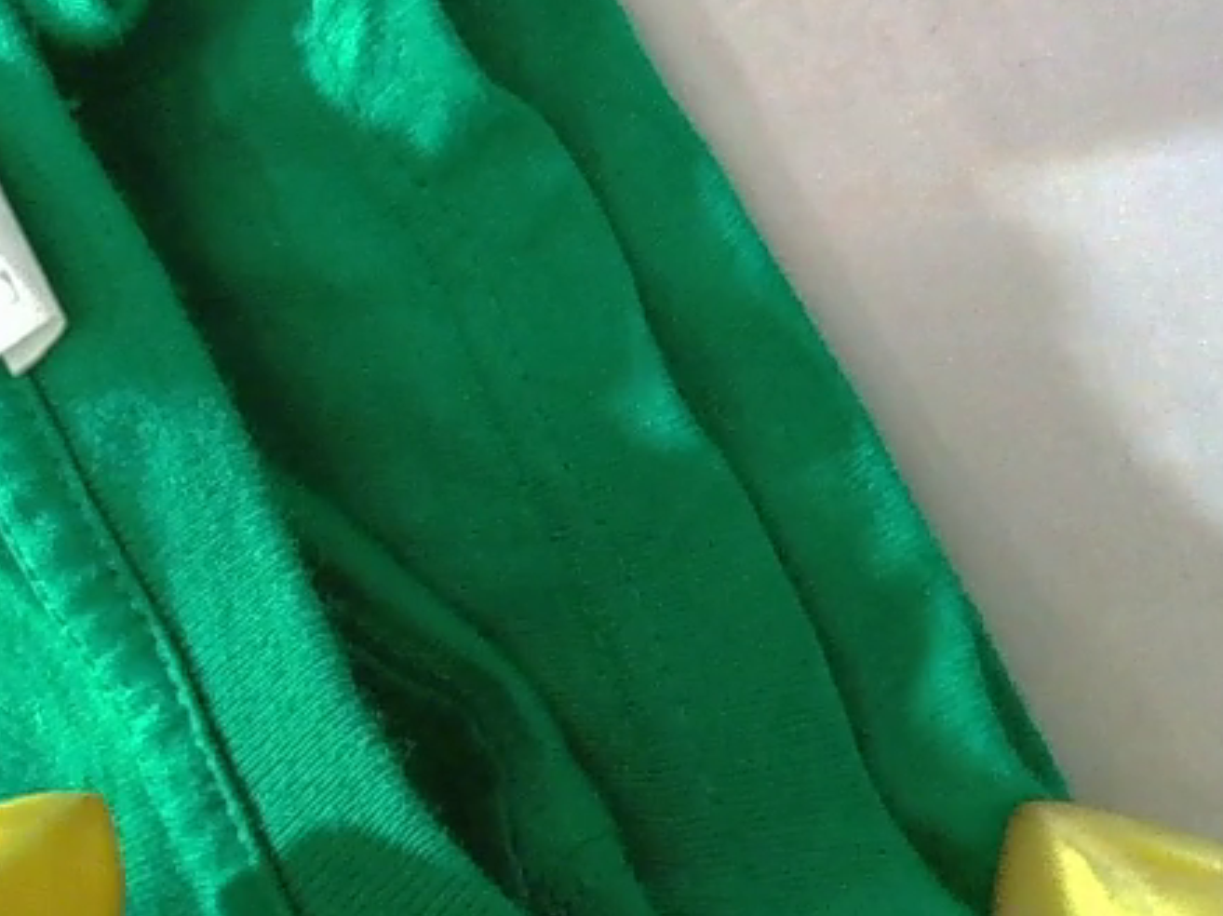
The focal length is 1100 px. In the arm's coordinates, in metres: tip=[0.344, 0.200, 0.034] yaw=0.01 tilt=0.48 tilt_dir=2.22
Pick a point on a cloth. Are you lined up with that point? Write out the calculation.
Cloth: at (442, 540)
Spot straight below the gripper: (583, 818)
Error right in the image ~ -0.016 m
Error up in the image ~ 0.024 m
Image right, in the arm's axes = (cos(yaw), sin(yaw)) = (cos(0.01), sin(0.01)) = (1.000, 0.010)
Image up, in the arm's axes = (-sin(yaw), cos(yaw)) = (-0.010, 1.000)
Move = error right * image right + error up * image up = -0.016 * (1.000, 0.010) + 0.024 * (-0.010, 1.000) = (-0.016, 0.024) m
Target = tip + move = (0.344, 0.200) + (-0.016, 0.024) = (0.328, 0.224) m
Distance to move = sqrt((-0.016)**2 + 0.024**2) = 0.029 m
Lined up (within 0.02 m)? 0.029 >= 0.02, so no
